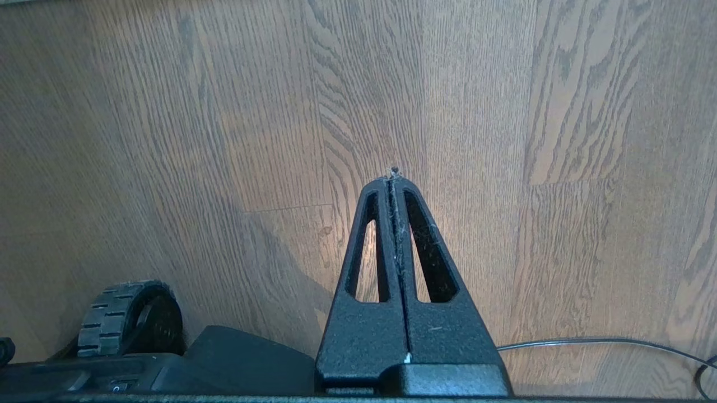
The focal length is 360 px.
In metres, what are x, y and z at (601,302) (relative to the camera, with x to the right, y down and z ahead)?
(0.366, 0.145, 0.536)

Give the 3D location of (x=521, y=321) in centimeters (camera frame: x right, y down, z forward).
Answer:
(25.0, 17.7, 54.8)

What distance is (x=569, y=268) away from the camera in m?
0.510

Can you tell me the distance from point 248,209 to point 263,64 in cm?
18.8

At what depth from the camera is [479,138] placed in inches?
17.32

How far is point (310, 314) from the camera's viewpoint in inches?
21.78

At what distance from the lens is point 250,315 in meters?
0.556

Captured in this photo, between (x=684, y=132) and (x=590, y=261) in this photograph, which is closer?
(x=684, y=132)

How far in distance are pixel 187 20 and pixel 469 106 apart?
334 mm

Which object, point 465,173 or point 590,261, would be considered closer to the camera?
point 465,173

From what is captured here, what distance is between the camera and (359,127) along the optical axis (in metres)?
0.440

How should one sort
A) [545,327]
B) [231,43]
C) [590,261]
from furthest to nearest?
[545,327], [590,261], [231,43]

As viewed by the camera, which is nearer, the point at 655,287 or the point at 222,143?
the point at 222,143

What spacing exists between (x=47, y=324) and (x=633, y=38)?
35.34 inches

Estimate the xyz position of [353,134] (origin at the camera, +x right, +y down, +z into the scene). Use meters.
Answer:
(-0.007, -0.089, 0.443)

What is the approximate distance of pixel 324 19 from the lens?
392mm

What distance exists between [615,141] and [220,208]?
51.5cm

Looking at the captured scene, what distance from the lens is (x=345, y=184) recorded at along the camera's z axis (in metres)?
0.469

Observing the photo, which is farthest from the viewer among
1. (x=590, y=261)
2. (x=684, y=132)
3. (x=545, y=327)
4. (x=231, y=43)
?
(x=545, y=327)

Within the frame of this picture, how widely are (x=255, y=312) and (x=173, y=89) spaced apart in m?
0.334

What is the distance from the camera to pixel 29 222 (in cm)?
49.6

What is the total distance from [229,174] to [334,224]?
15.2 centimetres

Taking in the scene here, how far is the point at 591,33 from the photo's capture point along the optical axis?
0.394 metres
